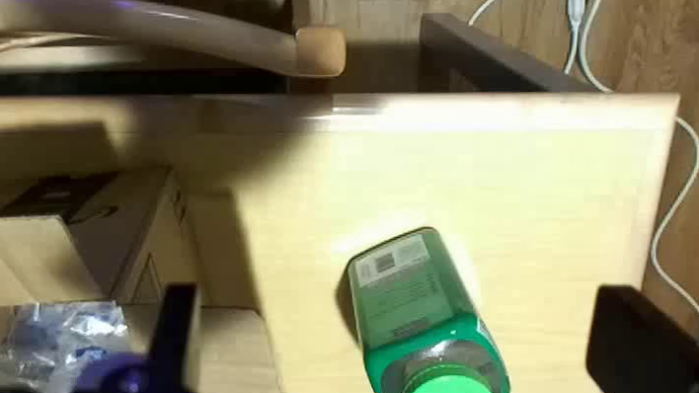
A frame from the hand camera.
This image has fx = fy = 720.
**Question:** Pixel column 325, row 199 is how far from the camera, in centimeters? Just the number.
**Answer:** 61

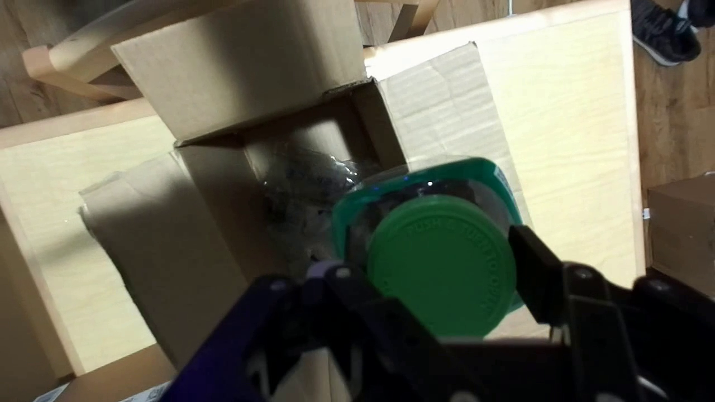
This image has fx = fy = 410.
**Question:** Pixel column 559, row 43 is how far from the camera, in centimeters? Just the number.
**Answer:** 57

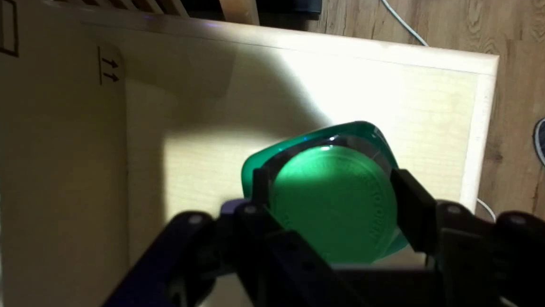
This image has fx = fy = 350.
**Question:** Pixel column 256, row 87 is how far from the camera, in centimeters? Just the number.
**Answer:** 38

